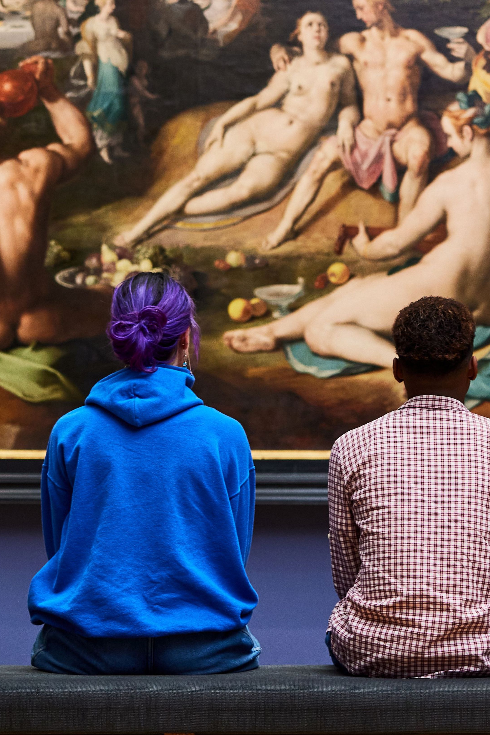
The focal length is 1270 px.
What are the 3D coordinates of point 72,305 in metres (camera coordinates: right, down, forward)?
(-0.87, -0.31, 6.49)

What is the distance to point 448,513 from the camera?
3215mm

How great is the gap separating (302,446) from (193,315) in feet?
9.71

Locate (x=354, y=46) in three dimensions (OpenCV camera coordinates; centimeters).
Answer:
(55, -162, 652)

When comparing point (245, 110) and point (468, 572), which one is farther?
point (245, 110)

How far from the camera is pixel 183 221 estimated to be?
21.4 ft

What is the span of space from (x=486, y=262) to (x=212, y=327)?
1.42 metres

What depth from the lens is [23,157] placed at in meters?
6.54

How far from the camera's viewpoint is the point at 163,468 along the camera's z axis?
3267 millimetres

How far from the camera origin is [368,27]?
21.4 feet

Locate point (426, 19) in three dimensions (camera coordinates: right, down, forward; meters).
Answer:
(0.92, -1.75, 6.52)

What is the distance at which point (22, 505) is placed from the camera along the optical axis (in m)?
6.48

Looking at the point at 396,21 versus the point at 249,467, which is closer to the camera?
the point at 249,467

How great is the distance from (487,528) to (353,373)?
3248mm

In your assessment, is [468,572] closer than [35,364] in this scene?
Yes

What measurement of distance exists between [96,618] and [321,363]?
3.37 meters

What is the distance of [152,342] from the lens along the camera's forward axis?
11.1 ft

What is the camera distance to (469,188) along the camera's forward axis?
647 centimetres

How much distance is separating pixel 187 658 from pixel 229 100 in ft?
12.8

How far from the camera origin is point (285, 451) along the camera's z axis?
6417 millimetres

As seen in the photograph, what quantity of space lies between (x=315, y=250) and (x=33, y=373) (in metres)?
1.56
